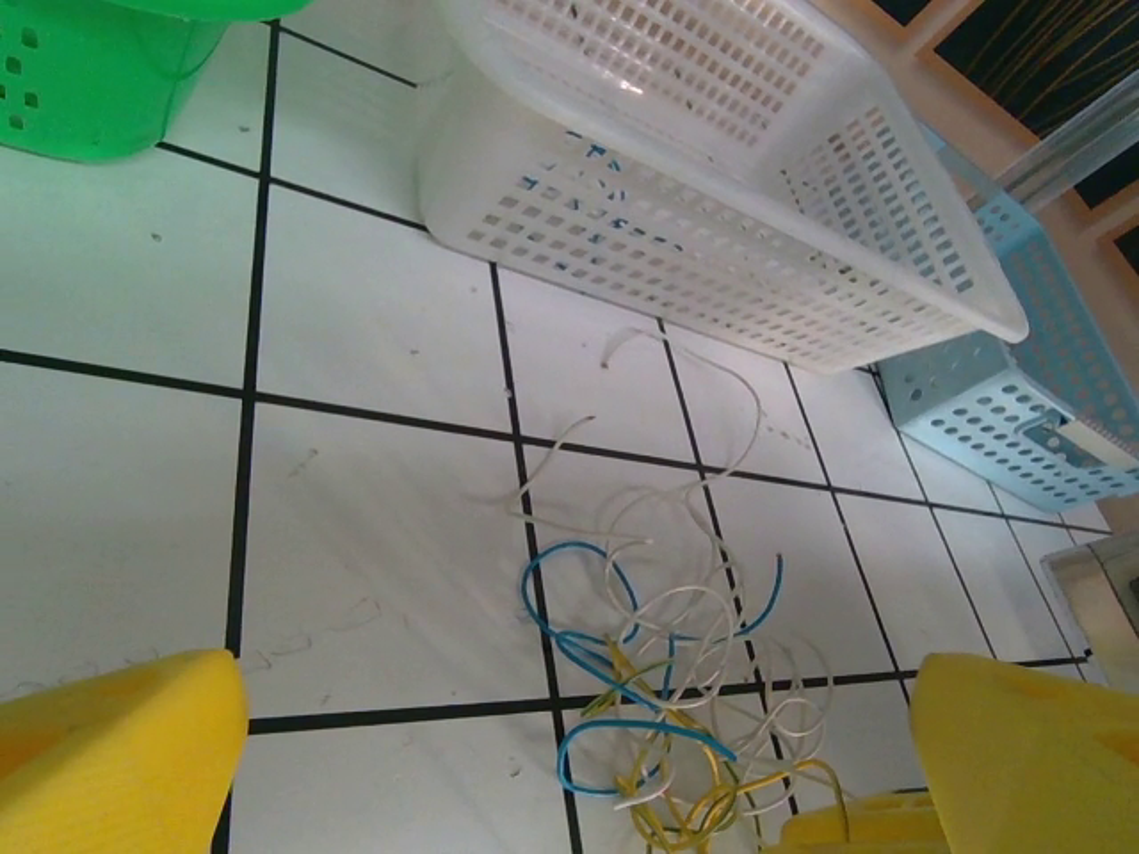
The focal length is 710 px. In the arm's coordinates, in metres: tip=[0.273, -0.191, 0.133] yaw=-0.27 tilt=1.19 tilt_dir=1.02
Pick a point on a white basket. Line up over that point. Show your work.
White basket: at (734, 226)
Going straight down, the gripper lands at: (297, 807)
Gap right in the image ~ 0.098 m
Gap up in the image ~ 0.200 m
Image right, in the arm's axes = (cos(yaw), sin(yaw)) = (cos(-0.27), sin(-0.27)) = (0.964, -0.267)
Image up, in the arm's axes = (-sin(yaw), cos(yaw)) = (0.267, 0.964)
Move = gap right * image right + gap up * image up = 0.098 * (0.964, -0.267) + 0.200 * (0.267, 0.964) = (0.148, 0.167) m
Target = tip + move = (0.273, -0.191) + (0.148, 0.167) = (0.421, -0.024) m
Length of the move = sqrt(0.148**2 + 0.167**2) = 0.223 m
Lined up already (within 0.02 m)? 0.223 >= 0.02, so no
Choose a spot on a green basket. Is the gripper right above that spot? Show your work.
Green basket: at (96, 75)
Going straight down, the gripper lands at: (297, 807)
Gap right in the image ~ -0.108 m
Gap up in the image ~ 0.164 m
Image right, in the arm's axes = (cos(yaw), sin(yaw)) = (cos(-0.27), sin(-0.27)) = (0.964, -0.267)
Image up, in the arm's axes = (-sin(yaw), cos(yaw)) = (0.267, 0.964)
Move = gap right * image right + gap up * image up = -0.108 * (0.964, -0.267) + 0.164 * (0.267, 0.964) = (-0.060, 0.187) m
Target = tip + move = (0.273, -0.191) + (-0.060, 0.187) = (0.213, -0.004) m
Length of the move = sqrt((-0.060)**2 + 0.187**2) = 0.196 m
Lined up (within 0.02 m)? 0.196 >= 0.02, so no
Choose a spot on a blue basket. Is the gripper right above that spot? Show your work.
Blue basket: at (1038, 413)
Going straight down, the gripper lands at: (297, 807)
Gap right in the image ~ 0.375 m
Gap up in the image ~ 0.235 m
Image right, in the arm's axes = (cos(yaw), sin(yaw)) = (cos(-0.27), sin(-0.27)) = (0.964, -0.267)
Image up, in the arm's axes = (-sin(yaw), cos(yaw)) = (0.267, 0.964)
Move = gap right * image right + gap up * image up = 0.375 * (0.964, -0.267) + 0.235 * (0.267, 0.964) = (0.424, 0.126) m
Target = tip + move = (0.273, -0.191) + (0.424, 0.126) = (0.697, -0.065) m
Length of the move = sqrt(0.424**2 + 0.126**2) = 0.442 m
Lined up (within 0.02 m)? 0.442 >= 0.02, so no
